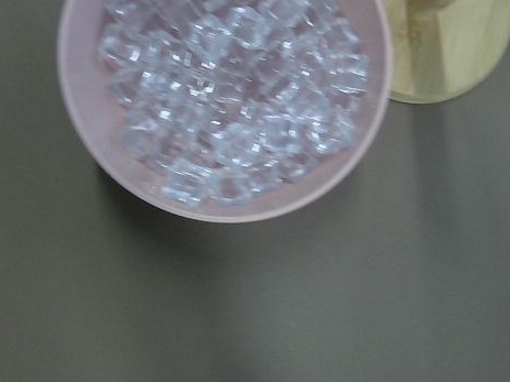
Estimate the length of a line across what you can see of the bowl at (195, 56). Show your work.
True span ≈ 19.9 cm
Endpoints: (57, 56), (391, 56)
Apparent span = 391 - 57 = 334 px
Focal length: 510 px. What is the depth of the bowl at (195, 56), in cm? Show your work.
Depth = focal length × true span / apparent span = 510 × 19.9 / 334 = 30.4 cm
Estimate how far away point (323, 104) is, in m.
0.336
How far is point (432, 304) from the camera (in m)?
0.398
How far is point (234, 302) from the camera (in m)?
0.394
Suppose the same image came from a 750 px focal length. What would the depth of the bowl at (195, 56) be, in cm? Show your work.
Depth = focal length × true span / apparent span = 750 × 19.9 / 334 = 44.7 cm
